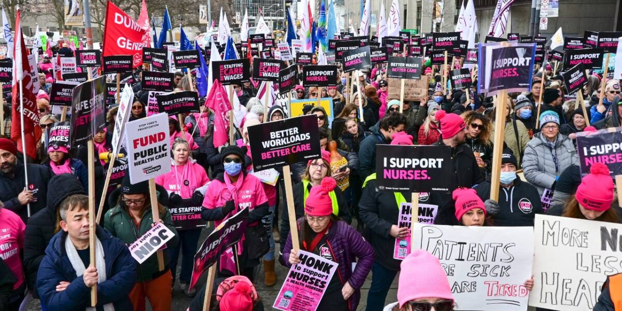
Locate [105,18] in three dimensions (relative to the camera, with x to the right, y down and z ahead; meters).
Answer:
(-4.04, -2.70, 10.48)

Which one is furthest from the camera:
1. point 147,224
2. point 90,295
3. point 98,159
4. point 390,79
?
point 390,79

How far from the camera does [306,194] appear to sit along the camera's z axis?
5.28 meters

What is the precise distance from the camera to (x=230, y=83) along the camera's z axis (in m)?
8.68

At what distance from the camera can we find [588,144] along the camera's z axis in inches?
173

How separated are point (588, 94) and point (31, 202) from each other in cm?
1154

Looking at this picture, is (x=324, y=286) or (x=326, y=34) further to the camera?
(x=326, y=34)

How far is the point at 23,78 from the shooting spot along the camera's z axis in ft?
20.4

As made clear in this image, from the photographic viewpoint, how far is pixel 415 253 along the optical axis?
2586 millimetres

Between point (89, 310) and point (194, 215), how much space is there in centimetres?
212

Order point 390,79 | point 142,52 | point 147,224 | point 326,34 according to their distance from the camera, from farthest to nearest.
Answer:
point 326,34 → point 142,52 → point 390,79 → point 147,224

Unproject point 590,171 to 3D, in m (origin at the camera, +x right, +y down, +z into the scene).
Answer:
(2.23, 0.13, 4.24)

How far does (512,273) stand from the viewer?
152 inches

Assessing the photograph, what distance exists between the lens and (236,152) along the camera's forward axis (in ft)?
17.5

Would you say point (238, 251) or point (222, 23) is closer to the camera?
point (238, 251)

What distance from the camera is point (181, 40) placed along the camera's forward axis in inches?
654

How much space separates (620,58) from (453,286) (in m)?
7.52

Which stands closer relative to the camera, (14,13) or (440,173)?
(440,173)

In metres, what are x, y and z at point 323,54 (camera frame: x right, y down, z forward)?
(0.35, -2.78, 14.59)

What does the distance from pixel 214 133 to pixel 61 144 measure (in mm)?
2390

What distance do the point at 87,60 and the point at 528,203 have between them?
1078 cm

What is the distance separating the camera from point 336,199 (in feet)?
16.9

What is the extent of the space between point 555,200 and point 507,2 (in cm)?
1160
